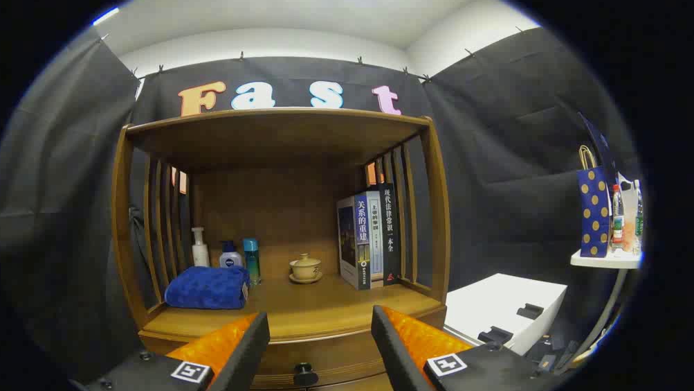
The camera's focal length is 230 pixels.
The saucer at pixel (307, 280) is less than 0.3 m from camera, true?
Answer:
No.
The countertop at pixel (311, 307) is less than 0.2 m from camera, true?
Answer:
No.
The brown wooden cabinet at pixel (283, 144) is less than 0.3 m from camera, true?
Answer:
No.
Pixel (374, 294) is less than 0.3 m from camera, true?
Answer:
No.
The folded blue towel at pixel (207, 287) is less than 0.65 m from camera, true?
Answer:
Yes.
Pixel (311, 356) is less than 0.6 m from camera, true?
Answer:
Yes.
